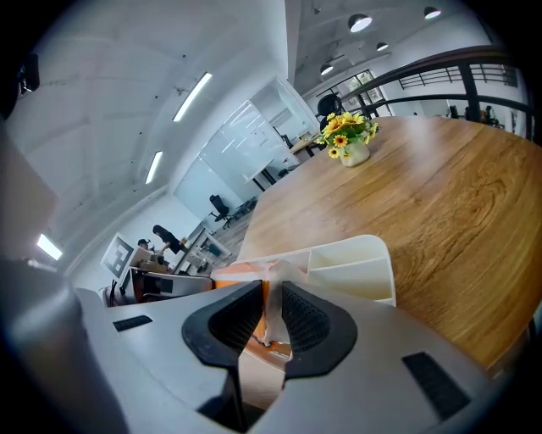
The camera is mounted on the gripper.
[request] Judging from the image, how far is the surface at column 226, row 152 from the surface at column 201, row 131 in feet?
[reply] 3.0 feet.
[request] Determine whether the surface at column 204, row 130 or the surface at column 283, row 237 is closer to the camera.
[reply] The surface at column 283, row 237.
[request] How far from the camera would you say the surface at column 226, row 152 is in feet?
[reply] 10.5 feet.
